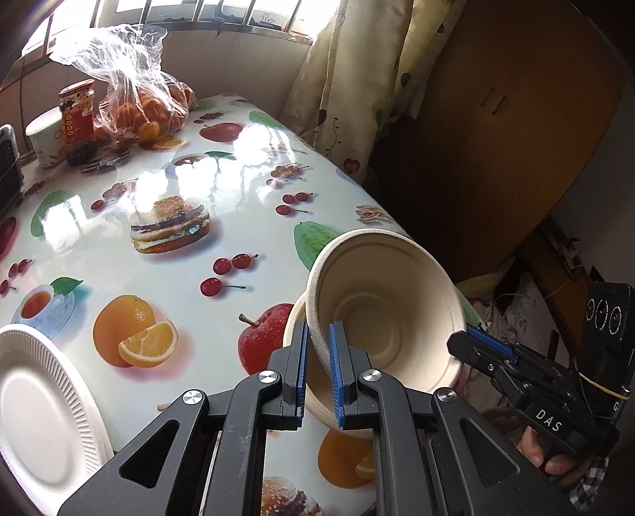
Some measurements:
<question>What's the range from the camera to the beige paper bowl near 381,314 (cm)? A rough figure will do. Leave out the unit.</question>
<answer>19</answer>
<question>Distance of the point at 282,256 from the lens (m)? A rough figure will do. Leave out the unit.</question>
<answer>0.25</answer>
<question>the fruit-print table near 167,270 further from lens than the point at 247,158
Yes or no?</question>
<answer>No.</answer>
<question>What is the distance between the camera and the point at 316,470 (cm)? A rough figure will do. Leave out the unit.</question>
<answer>14</answer>
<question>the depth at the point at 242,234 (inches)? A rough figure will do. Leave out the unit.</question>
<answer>10</answer>
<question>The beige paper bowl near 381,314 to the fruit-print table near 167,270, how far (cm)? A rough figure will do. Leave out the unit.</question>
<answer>19</answer>
